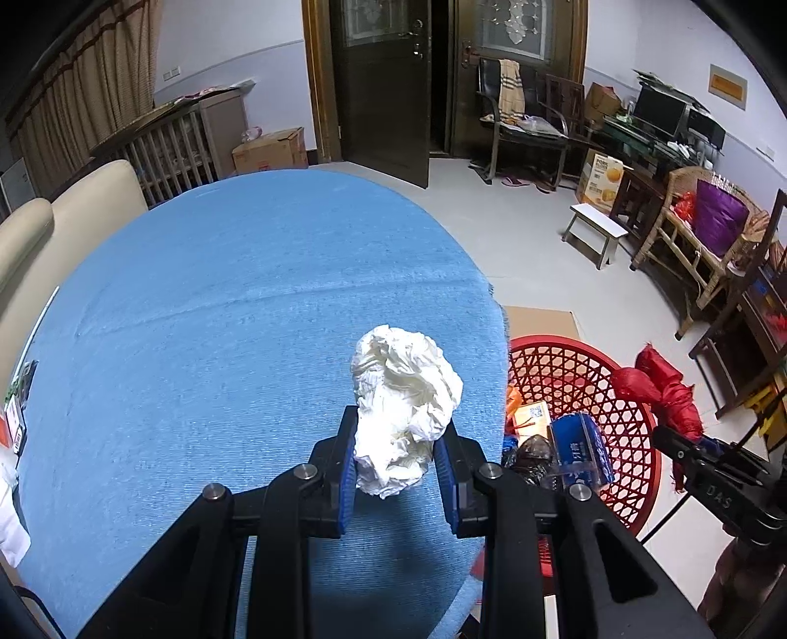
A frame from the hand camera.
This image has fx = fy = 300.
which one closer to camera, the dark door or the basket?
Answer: the basket
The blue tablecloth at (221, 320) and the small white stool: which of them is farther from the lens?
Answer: the small white stool
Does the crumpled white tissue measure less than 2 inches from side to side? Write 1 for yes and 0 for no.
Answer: 1
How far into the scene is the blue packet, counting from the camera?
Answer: 10.1 inches
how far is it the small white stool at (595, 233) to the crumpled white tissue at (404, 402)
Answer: 62.8 inches
